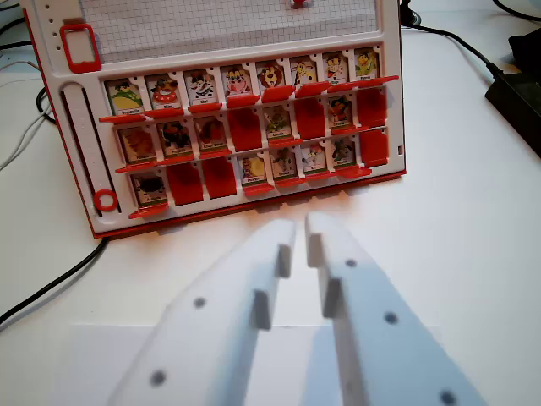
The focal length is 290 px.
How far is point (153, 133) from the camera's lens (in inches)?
10.00

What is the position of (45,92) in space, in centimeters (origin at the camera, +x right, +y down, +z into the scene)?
(-27.8, -12.4, 35.6)

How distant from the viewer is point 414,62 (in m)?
0.419

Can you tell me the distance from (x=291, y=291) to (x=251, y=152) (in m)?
0.129

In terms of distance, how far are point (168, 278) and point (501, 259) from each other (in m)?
0.300

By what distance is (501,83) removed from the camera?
357 mm

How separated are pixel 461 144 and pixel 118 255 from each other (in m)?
0.382

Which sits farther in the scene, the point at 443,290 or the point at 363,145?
the point at 363,145

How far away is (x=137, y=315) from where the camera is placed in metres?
0.237

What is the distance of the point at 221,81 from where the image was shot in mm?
256

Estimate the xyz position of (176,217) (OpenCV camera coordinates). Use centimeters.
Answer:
(-9.1, 2.2, 27.3)

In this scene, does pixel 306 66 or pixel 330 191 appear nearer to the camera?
pixel 306 66

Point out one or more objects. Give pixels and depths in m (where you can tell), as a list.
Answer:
- white table (473, 211): 0.295 m
- game board (228, 110): 0.260 m
- red ring (105, 200)

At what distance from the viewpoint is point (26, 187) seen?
294 millimetres

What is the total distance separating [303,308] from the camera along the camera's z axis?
242 mm

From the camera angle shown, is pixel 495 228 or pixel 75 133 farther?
pixel 495 228

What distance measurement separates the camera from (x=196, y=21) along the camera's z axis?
0.242 meters

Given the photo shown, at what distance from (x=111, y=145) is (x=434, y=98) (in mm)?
380
